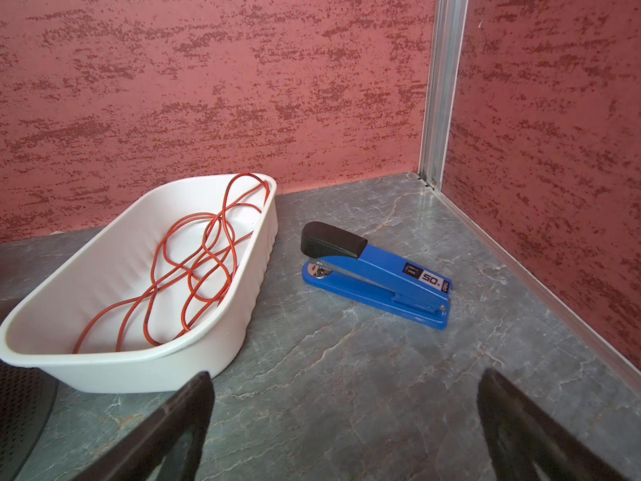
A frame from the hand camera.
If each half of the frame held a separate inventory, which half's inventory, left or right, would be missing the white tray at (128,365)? right
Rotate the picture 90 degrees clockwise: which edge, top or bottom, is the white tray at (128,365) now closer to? top
